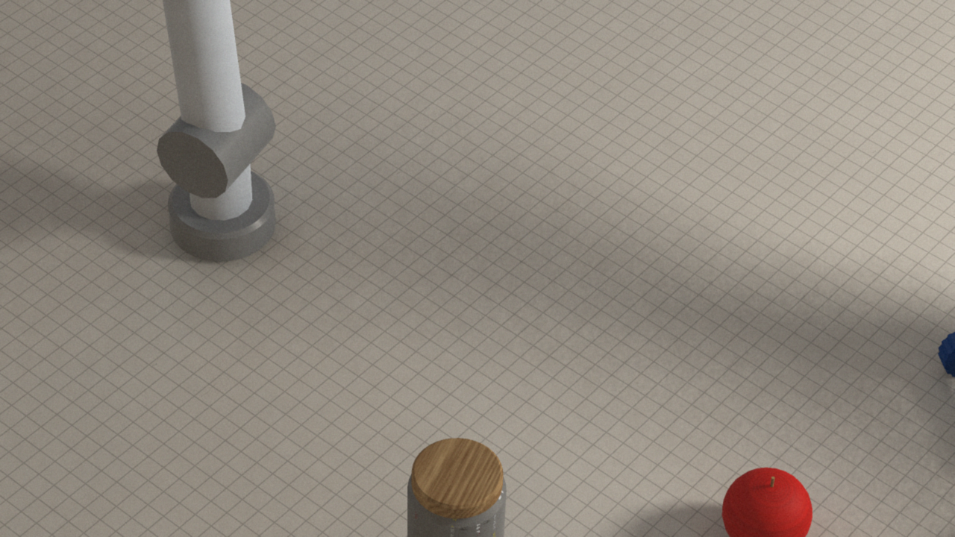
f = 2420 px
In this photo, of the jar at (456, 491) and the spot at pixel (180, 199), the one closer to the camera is the jar at (456, 491).
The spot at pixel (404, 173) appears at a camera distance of seven feet.
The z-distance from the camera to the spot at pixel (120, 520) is six feet.
